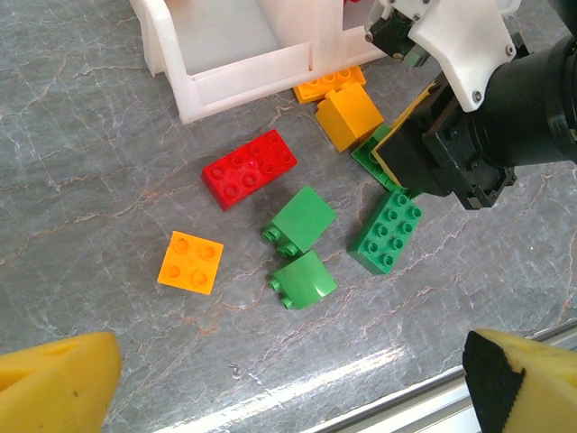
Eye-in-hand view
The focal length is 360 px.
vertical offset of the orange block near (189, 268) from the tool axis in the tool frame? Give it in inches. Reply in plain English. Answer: The up/down move of the end effector in its own frame that lines it up with the orange block near (189, 268) is 1.8 in down.
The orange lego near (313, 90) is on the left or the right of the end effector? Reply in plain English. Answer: In this image, the orange lego near (313, 90) sits on the gripper's right.
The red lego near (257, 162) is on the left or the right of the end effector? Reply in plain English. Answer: In this image, the red lego near (257, 162) sits on the gripper's left.
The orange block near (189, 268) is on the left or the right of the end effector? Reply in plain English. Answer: In this image, the orange block near (189, 268) sits on the gripper's left.
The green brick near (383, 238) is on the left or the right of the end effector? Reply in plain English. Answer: In this image, the green brick near (383, 238) sits on the gripper's right.
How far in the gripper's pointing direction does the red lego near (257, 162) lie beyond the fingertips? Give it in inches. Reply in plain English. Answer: Along the gripper's pointing direction, the red lego near (257, 162) lies ahead of the fingertips by 7.0 in.
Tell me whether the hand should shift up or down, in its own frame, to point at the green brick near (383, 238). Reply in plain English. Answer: For pointing at the green brick near (383, 238), the required vertical shift in the gripper's own frame is down.
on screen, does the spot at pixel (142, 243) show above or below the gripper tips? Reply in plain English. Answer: The spot at pixel (142, 243) appears above the gripper tips in the picture.
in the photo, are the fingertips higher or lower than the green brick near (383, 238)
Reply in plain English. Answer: The fingertips are lower in the photo.
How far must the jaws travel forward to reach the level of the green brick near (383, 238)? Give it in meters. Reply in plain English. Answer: Moving straight along its axis, the tool tip reaches the level of the green brick near (383, 238) after 0.172 m.
